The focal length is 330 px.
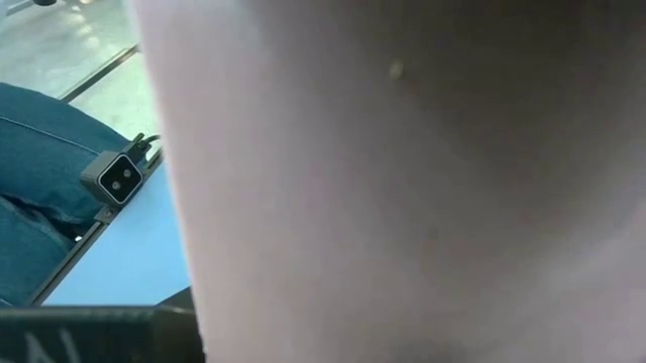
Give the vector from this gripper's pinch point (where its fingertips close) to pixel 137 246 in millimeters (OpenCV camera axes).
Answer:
(-207, 46, 230)

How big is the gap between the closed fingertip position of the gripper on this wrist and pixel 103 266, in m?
0.326

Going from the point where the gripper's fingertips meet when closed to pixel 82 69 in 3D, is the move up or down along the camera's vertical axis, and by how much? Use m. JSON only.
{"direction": "up", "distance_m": 0.863}

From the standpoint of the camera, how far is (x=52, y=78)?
2329 mm

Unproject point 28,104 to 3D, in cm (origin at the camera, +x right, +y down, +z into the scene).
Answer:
(-58.3, -15.7, 63.7)

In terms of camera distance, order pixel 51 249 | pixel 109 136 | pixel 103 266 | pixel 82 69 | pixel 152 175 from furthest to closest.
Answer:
1. pixel 82 69
2. pixel 109 136
3. pixel 51 249
4. pixel 152 175
5. pixel 103 266

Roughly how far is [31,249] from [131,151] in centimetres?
29.3

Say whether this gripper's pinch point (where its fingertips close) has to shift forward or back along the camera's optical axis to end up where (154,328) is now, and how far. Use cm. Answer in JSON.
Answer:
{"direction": "back", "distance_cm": 7.3}

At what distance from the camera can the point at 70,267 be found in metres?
0.335

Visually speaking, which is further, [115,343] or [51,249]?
[51,249]

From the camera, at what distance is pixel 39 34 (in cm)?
283.7

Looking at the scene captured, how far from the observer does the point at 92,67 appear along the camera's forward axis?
2387 millimetres

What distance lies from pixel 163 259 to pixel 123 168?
0.123 m

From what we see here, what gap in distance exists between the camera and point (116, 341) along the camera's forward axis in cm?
3.6

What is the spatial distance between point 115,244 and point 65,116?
46.5cm

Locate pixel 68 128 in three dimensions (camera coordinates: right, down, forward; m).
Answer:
(-0.495, -0.107, 0.623)

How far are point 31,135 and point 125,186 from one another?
384mm

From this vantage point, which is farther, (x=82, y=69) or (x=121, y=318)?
(x=82, y=69)

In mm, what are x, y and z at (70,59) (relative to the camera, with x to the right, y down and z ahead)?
(-1960, -954, 2487)

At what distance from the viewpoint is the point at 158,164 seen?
16.52 inches

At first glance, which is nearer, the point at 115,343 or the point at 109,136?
the point at 115,343

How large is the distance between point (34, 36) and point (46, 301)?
364.0 centimetres

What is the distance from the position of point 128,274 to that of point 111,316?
0.339m

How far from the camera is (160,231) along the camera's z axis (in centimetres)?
35.0

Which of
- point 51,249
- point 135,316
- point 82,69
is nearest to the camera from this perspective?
point 135,316

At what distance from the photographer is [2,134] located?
0.584 metres

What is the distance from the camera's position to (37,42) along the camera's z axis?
8.962 feet
